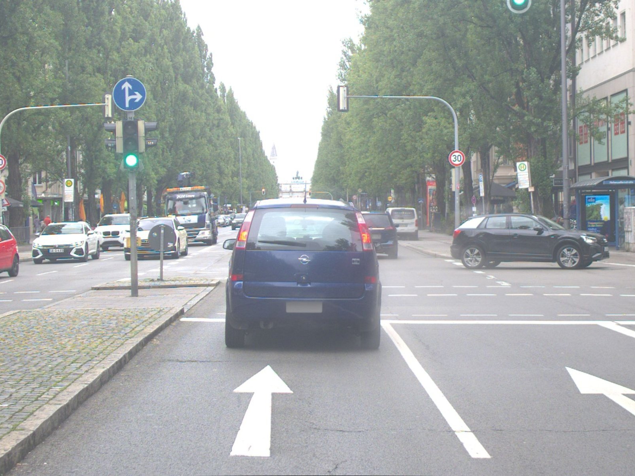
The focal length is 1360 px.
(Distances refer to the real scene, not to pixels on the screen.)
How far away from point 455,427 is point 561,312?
35.8 feet

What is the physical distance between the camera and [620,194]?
52.4m

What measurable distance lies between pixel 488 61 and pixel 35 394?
167 ft

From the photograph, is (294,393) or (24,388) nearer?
(24,388)

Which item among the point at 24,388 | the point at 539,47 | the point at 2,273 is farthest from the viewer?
the point at 539,47

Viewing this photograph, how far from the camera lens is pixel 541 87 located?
5891cm

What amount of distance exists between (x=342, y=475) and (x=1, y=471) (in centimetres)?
192

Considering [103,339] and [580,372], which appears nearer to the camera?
[580,372]

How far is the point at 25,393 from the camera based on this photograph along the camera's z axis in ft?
33.6

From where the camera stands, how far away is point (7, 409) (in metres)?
9.48

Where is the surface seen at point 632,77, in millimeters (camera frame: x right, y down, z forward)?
(16938, -8580, 73334)

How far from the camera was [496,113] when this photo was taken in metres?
63.1

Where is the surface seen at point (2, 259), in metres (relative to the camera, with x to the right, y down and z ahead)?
(-7.73, 0.52, 33.34)

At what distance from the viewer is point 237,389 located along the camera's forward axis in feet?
37.5

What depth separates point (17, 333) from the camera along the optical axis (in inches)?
615

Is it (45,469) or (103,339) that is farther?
(103,339)

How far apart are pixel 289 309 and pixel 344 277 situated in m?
0.67

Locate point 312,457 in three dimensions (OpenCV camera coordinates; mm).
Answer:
(-28, 1341, 8363)

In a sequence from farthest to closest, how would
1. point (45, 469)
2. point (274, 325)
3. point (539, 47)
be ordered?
point (539, 47)
point (274, 325)
point (45, 469)

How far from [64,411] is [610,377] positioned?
5.55 metres

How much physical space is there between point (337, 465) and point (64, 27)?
6561 centimetres

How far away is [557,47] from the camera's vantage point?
199 ft

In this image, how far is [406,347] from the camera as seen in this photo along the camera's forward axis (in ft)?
48.9
